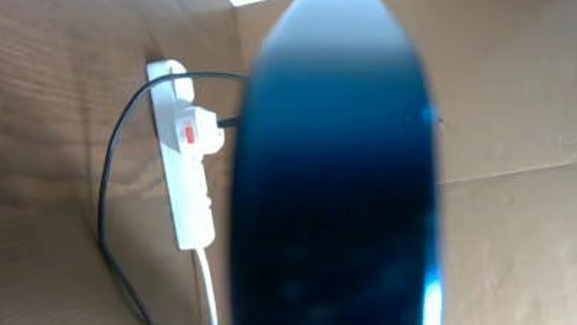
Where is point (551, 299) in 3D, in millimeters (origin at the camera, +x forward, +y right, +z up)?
(801, 487, -253)

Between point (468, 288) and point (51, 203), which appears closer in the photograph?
point (51, 203)

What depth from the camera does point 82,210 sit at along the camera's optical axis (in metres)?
0.373

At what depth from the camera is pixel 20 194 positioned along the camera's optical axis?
31.3cm

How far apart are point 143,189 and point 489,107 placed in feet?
2.073

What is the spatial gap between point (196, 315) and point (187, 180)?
155 mm

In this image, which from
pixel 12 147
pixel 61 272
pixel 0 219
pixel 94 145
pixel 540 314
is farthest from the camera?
pixel 540 314

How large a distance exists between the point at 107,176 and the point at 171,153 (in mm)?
122

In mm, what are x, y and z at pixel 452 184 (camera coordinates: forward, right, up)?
(839, 304, -41)

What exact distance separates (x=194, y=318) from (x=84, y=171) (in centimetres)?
23.1

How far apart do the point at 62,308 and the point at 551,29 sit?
854mm

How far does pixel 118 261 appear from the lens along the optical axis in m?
0.405

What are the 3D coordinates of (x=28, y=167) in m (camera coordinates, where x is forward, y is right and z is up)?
(0.323, -0.169, -0.004)

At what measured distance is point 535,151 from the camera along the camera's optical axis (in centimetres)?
80.8

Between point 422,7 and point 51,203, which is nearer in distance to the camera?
point 51,203

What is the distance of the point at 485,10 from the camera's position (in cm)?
83.3

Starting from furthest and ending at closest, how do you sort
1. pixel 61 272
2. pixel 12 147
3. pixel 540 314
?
pixel 540 314 → pixel 61 272 → pixel 12 147

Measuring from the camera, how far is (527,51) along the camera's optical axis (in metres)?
0.814

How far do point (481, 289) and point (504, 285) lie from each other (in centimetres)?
4.3

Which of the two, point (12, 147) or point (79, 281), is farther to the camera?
point (79, 281)

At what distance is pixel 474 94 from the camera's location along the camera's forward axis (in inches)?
32.78

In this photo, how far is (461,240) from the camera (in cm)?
83.6

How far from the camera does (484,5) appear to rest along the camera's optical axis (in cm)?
83.4
